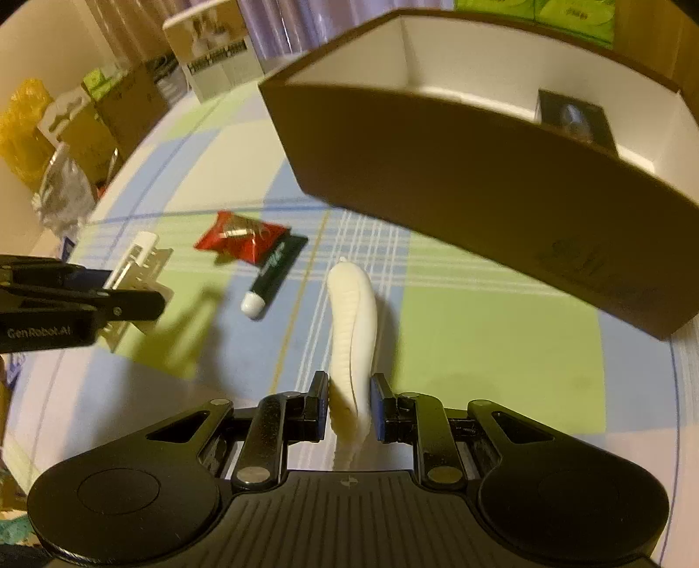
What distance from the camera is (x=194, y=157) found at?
38.3 centimetres

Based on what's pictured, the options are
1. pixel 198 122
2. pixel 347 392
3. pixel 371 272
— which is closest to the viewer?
pixel 347 392

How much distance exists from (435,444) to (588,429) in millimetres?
166

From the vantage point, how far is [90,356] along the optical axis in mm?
262

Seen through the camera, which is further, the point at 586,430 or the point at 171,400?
the point at 171,400

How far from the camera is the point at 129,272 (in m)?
0.184

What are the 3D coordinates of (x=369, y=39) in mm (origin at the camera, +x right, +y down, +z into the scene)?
(22, -273, 258)

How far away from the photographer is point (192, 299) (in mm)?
264

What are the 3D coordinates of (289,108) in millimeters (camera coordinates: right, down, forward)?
(-41, -137, 199)

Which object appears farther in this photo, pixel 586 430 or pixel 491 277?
pixel 491 277

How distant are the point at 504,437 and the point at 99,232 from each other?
20.21 inches

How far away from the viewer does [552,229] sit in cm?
16.3

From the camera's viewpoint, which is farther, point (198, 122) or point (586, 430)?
point (198, 122)

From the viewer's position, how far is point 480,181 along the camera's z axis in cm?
17.0

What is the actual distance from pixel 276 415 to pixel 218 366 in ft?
0.553

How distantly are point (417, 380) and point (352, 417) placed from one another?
0.076m

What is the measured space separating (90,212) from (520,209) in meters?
1.214

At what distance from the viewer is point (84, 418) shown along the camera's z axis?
8.99 inches

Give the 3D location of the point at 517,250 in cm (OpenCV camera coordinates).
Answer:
(11.5, -3.5, 19.8)

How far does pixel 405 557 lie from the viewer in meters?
0.037

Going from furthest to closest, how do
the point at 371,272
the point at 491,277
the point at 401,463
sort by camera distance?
1. the point at 371,272
2. the point at 491,277
3. the point at 401,463

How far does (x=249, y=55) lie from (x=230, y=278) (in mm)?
454

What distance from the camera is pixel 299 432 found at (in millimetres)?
90
